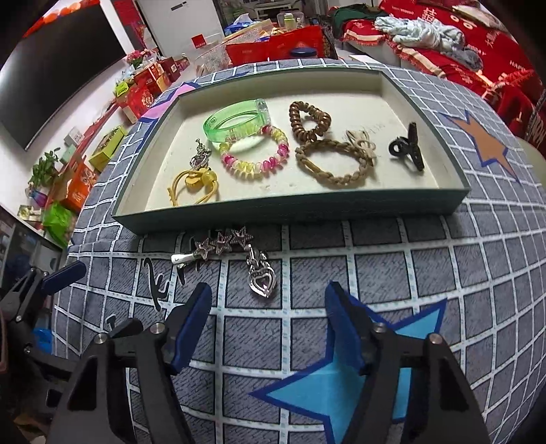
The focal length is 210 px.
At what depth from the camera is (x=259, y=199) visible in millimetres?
121

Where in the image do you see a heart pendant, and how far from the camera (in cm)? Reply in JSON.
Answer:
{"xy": [260, 280], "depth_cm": 13.2}

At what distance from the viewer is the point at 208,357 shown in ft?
0.384

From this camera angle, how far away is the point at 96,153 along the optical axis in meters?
1.184

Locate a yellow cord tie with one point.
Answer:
(196,184)

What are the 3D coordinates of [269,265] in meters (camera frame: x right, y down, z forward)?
(0.001, 0.021, 0.135)

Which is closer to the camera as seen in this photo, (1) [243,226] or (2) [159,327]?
(2) [159,327]

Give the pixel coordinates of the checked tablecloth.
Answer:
[478,273]

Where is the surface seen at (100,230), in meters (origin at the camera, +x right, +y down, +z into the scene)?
(-0.199, -0.004, 0.192)

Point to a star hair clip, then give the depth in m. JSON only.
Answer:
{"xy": [218, 246], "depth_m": 0.144}

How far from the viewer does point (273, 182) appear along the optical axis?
0.542ft

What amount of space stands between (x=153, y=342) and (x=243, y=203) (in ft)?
0.295

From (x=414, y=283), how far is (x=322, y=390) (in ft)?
0.297

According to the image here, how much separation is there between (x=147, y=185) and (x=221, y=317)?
6.17 inches

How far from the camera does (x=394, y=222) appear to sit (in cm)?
13.3

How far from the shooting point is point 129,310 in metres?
0.142

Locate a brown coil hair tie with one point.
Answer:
(309, 121)

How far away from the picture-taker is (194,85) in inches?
12.68

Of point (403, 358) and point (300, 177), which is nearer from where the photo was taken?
point (403, 358)

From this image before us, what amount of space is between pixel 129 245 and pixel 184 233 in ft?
0.212

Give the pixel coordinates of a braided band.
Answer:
(337, 162)

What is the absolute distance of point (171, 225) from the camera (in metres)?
0.153
